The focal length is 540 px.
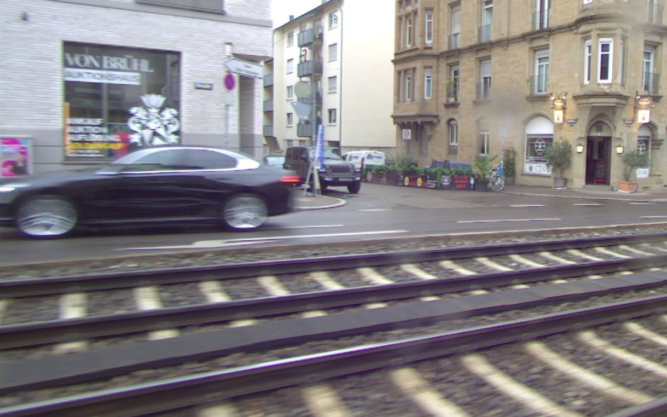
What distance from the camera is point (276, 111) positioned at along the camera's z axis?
197 ft

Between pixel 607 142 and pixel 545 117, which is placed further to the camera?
pixel 545 117

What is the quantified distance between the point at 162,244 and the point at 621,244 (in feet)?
24.5

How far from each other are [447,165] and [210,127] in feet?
41.9

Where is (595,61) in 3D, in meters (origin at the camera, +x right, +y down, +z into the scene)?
(11.29, -6.09, 21.83)

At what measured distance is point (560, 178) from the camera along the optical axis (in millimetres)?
23950

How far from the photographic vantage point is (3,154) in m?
13.2

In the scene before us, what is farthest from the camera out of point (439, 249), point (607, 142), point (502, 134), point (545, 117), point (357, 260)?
point (502, 134)

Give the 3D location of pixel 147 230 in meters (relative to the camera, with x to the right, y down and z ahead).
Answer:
(-3.06, 0.34, 9.45)

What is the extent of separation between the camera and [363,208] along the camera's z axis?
13.6 meters

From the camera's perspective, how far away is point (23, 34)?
13.3 meters

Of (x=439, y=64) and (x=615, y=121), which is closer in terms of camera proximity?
(x=615, y=121)

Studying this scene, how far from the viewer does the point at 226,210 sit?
974 cm

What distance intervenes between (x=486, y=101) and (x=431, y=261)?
913 inches

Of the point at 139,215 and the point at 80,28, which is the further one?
the point at 80,28

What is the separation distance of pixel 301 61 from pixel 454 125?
75.5 feet

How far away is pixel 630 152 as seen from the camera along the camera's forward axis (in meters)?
21.9

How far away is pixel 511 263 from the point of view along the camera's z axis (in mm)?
7583

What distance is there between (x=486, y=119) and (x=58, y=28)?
2180cm

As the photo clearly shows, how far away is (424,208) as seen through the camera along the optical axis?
1388 centimetres

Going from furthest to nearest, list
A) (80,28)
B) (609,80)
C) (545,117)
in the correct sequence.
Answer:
1. (545,117)
2. (609,80)
3. (80,28)

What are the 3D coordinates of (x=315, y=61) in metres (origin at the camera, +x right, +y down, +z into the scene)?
(-1.64, -13.09, 49.53)

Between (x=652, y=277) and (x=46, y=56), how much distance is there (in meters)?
13.6
